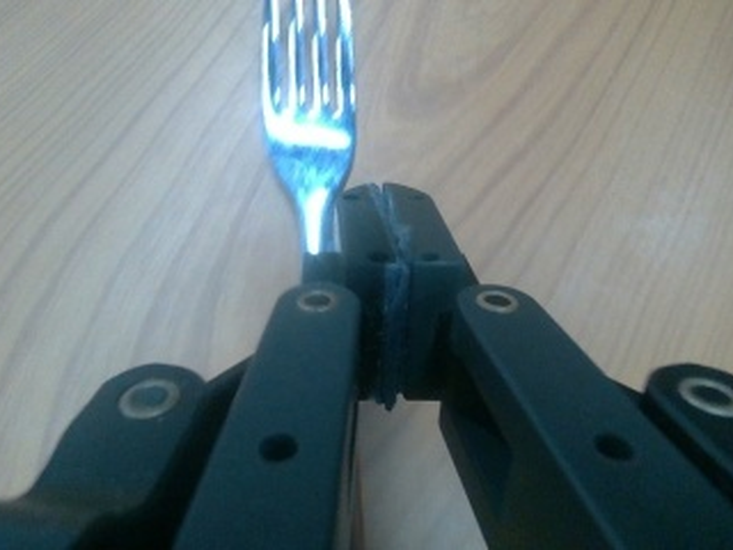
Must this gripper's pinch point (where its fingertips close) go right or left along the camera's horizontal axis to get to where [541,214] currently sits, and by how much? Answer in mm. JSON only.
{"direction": "right", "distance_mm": 49}

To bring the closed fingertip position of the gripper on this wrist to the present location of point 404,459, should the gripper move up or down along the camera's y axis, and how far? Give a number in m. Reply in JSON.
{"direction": "down", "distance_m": 0.051}

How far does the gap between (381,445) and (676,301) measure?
0.096 metres

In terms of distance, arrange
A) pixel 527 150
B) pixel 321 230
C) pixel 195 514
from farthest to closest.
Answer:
1. pixel 527 150
2. pixel 321 230
3. pixel 195 514

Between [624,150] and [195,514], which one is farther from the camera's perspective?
[624,150]

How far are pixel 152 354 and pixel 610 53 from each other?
6.15 inches

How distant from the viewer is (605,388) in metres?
0.063

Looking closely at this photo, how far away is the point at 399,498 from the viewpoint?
12.4 cm

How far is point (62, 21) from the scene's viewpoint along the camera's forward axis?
0.404 ft

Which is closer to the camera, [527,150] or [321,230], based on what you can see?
[321,230]

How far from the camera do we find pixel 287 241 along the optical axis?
0.127 metres

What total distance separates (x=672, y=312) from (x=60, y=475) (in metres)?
0.154

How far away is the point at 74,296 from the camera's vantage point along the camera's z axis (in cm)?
11.6

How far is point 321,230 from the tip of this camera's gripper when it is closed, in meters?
0.014

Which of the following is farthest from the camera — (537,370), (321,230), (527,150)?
(527,150)

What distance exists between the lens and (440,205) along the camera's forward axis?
0.446 feet

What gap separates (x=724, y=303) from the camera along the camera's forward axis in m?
0.151

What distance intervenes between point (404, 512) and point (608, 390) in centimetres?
7.9

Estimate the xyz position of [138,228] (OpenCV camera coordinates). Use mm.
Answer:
(-56, -12, 120)

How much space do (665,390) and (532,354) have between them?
0.054ft

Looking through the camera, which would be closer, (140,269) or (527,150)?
(140,269)

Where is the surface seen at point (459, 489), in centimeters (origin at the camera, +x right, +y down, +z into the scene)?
(2.3, 5.5, 12.7)

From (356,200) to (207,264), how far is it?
0.043 m

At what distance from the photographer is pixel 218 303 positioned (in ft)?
0.399

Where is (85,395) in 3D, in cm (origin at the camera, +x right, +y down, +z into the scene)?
(-6.6, 2.8, 11.4)

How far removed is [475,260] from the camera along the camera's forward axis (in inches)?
5.35

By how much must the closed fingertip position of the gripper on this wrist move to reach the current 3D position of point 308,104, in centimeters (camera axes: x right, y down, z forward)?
(-1.5, -3.7, 1.3)
